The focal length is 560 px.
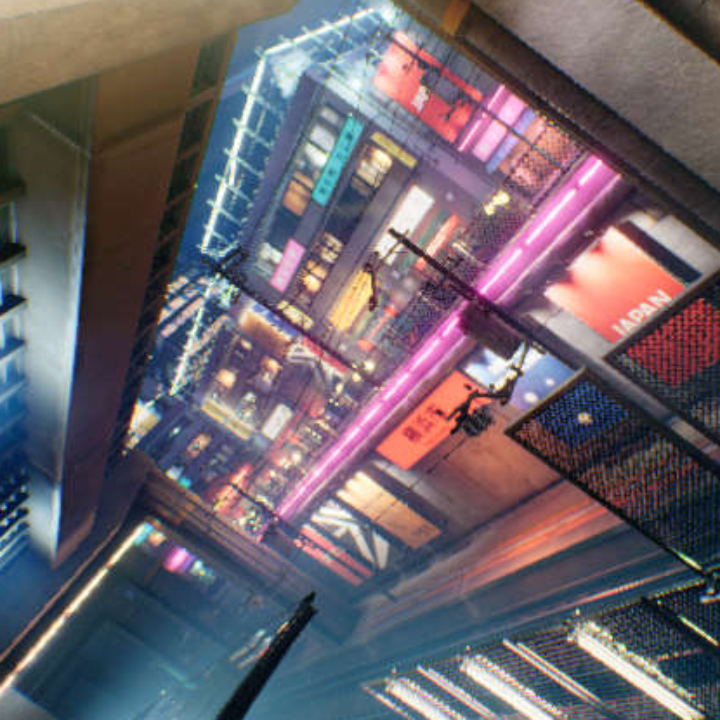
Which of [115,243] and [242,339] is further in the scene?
[242,339]

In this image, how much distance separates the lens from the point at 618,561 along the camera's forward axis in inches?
643

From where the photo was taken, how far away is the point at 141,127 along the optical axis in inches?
369

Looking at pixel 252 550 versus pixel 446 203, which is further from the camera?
pixel 252 550

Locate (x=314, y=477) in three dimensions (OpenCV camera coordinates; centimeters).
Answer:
(-193, 551, 2868)

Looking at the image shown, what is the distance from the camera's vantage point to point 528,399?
55.9 ft

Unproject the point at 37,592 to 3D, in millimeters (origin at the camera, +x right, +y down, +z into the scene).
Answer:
(-13742, 9813, 28214)

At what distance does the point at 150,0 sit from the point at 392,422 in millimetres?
17359

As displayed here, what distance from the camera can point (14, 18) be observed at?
4.31 m

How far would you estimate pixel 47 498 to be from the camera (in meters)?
22.2

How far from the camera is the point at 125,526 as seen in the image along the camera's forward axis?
32.0 metres

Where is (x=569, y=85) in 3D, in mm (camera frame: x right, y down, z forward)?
(3787, -4939, 9013)

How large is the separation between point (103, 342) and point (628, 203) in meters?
13.2

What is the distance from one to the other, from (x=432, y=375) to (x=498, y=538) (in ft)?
25.2

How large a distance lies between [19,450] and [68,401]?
5.53m

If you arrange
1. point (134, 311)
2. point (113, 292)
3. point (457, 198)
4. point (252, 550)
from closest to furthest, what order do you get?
point (113, 292) → point (134, 311) → point (457, 198) → point (252, 550)

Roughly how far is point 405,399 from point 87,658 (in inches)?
3280

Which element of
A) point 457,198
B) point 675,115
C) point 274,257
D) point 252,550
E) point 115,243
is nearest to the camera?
point 675,115

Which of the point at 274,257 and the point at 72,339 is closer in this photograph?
the point at 72,339

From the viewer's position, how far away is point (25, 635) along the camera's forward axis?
2859 cm

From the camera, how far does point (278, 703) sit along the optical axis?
41.7 metres

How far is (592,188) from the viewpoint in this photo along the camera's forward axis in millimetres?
12622

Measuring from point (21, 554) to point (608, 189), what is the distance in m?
28.6
